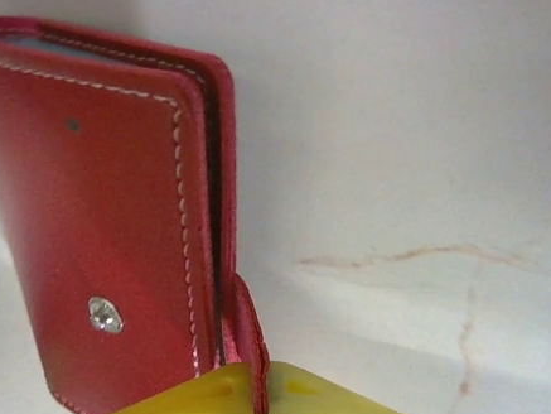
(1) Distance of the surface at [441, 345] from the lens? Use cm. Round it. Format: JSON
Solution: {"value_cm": 10}
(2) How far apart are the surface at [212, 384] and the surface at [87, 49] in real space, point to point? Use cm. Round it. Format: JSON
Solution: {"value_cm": 7}
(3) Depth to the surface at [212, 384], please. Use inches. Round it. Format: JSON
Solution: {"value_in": 3}
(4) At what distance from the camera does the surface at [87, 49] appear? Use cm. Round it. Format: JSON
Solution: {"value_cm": 10}
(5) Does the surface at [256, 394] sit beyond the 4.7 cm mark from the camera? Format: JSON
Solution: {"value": true}
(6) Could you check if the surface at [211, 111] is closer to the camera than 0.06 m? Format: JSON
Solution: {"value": false}
